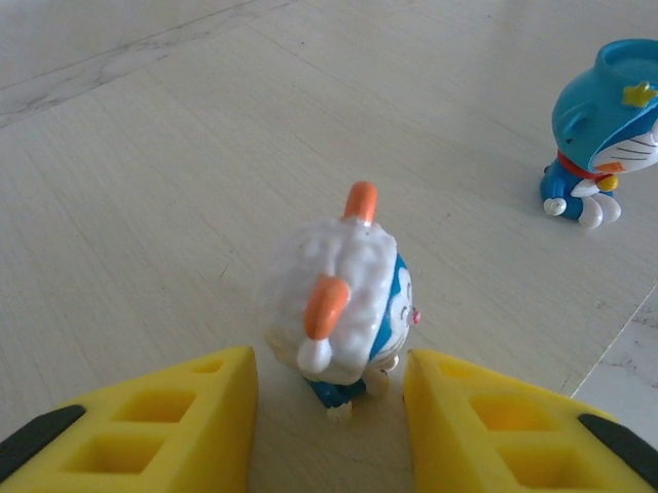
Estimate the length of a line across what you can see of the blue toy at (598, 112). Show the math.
Real size ≈ 4.8 cm
Opposite edges: (598, 50), (598, 225)
Size in the image = 225 - 50 = 175 px
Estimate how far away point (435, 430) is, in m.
0.069
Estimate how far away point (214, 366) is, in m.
0.081
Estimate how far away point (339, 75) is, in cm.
16.8
